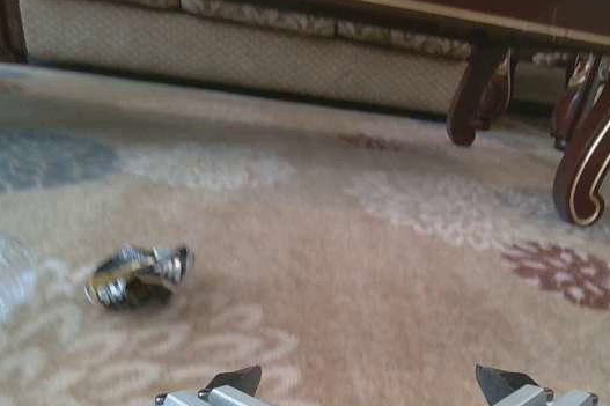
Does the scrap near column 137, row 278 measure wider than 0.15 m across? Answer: no
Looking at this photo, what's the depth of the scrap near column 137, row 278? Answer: Roughly 39.0 cm.
